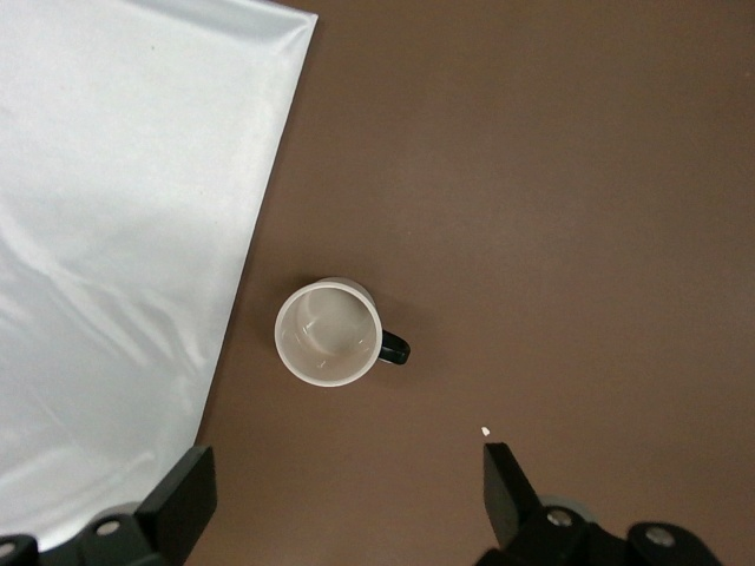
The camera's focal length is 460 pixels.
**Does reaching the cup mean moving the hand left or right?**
left

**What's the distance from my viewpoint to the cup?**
49.3 centimetres

